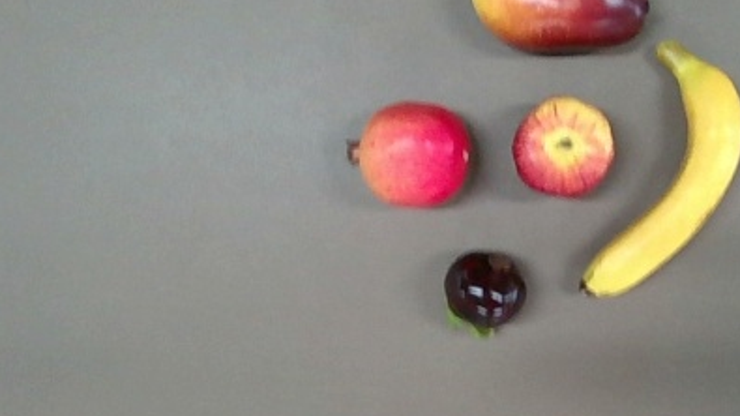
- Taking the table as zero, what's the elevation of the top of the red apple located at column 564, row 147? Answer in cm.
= 6.4
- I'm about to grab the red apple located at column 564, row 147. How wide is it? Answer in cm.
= 6.9
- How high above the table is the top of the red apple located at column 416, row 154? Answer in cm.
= 7.0
